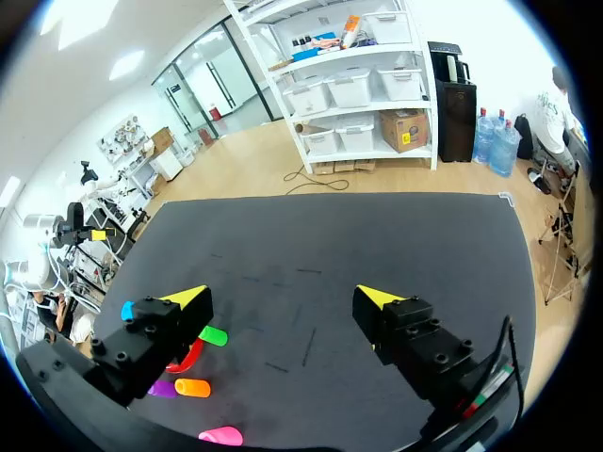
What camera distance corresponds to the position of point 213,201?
59.0cm

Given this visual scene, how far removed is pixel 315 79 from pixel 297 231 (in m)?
1.334

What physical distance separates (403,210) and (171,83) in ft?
16.292

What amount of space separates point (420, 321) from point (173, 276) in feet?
1.702

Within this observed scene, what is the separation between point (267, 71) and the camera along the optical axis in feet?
3.681

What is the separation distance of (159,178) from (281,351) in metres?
4.363

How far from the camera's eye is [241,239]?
0.428 metres

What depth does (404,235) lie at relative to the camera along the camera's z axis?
28.8 centimetres

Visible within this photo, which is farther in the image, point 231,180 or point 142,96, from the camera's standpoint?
point 142,96

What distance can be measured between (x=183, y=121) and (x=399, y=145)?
4.589 m

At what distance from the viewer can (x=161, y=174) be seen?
352.1 cm

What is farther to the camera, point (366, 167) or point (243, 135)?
point (243, 135)

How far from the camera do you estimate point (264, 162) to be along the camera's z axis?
2248mm

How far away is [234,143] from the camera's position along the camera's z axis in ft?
10.671

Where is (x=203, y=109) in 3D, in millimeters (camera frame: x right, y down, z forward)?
(-1965, -2507, 3716)

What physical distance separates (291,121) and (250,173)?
97.7 centimetres

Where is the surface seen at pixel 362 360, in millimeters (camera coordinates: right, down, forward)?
(92, 178, 194)

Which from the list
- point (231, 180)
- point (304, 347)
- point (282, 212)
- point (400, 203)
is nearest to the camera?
point (304, 347)

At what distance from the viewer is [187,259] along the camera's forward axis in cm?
45.3

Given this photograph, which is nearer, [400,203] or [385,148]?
[400,203]

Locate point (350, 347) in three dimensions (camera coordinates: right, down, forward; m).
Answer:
(0.080, 0.165, 0.212)

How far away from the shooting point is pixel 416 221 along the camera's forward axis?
294 mm

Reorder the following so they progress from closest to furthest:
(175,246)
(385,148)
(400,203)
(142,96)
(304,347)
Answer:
(304,347), (400,203), (175,246), (385,148), (142,96)
